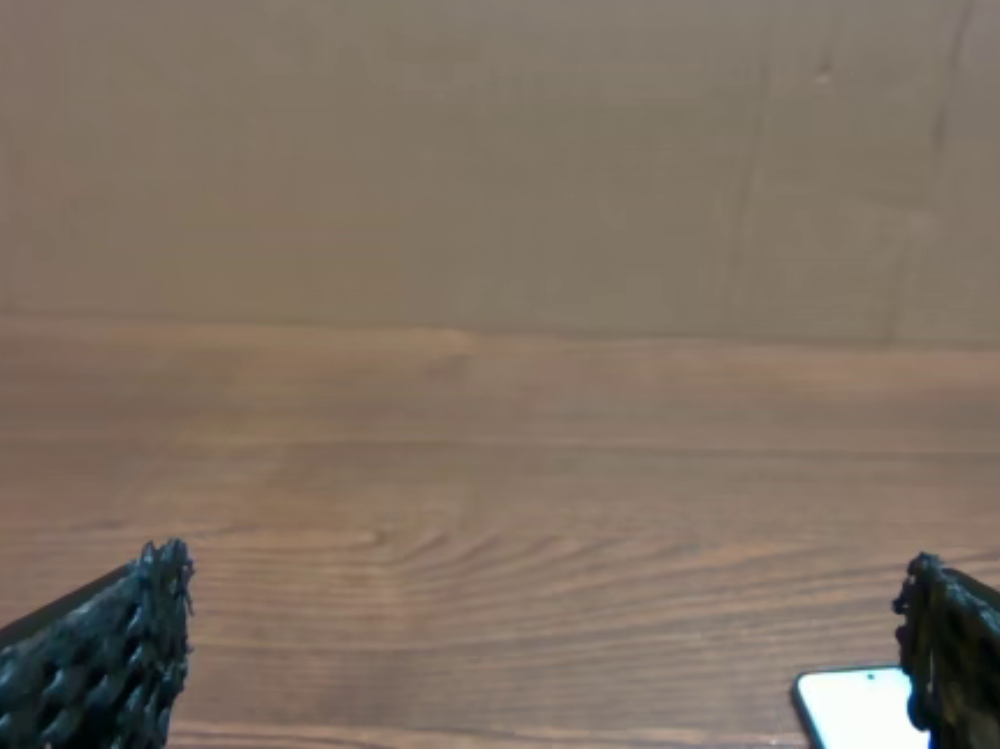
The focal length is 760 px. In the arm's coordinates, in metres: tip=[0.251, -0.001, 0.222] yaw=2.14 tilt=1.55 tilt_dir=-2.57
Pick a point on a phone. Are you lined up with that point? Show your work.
Phone: at (854, 701)
Where the gripper would land, going straight down: below the image
Offset right in the image ≈ 0.147 m
Offset up in the image ≈ 0.155 m
Image right, in the arm's axes = (cos(yaw), sin(yaw)) = (cos(2.14), sin(2.14)) = (-0.539, 0.842)
Image up, in the arm's axes = (-sin(yaw), cos(yaw)) = (-0.842, -0.539)
Move = offset right × image right + offset up × image up = 0.147 × (-0.539, 0.842) + 0.155 × (-0.842, -0.539) = (-0.210, 0.040) m
New position = tip + move = (0.251, -0.001) + (-0.210, 0.040) = (0.041, 0.039) m
Length of the move = √((-0.210)² + 0.040²) = 0.214 m
Lined up (within 0.02 m)? 0.214 ≥ 0.02, so no
